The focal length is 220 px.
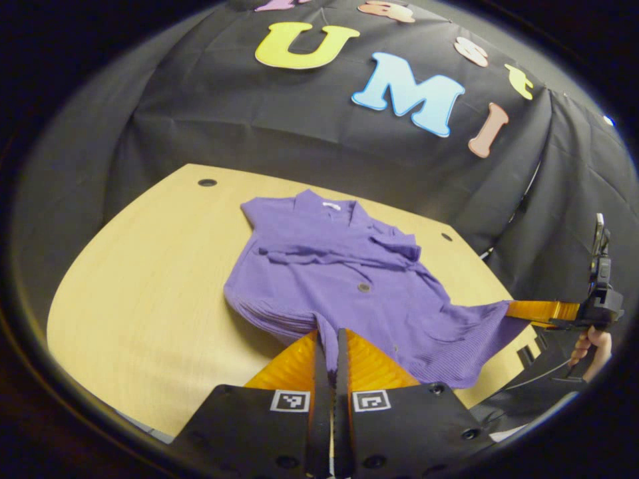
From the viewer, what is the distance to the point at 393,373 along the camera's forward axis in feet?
0.271

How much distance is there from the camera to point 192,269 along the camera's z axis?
30.4 centimetres

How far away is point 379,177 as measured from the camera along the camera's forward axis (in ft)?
2.427

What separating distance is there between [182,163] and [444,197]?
1.090 m

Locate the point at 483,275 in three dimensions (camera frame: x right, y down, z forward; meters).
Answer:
(0.562, 0.136, 0.565)

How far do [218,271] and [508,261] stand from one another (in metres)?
1.186

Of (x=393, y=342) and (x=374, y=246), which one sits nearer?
(x=393, y=342)

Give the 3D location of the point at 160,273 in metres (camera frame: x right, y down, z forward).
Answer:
(-0.260, 0.059, 0.271)

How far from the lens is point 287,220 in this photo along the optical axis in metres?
0.468

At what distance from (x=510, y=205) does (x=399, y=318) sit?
0.808 meters

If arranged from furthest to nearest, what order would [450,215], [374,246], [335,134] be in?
[450,215], [335,134], [374,246]

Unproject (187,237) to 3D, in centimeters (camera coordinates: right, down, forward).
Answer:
(-25.6, -0.5, 35.7)

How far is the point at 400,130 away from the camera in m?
0.612

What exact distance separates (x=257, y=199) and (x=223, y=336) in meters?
0.377

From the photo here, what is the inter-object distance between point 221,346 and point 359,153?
0.727 meters

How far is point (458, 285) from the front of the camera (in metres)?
0.469

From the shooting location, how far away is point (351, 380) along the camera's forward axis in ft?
0.264

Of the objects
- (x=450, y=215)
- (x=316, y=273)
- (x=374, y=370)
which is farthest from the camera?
(x=450, y=215)

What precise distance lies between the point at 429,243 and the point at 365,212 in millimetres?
243

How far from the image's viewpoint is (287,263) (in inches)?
14.48

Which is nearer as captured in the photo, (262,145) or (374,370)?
(374,370)

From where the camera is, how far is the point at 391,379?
7.8cm
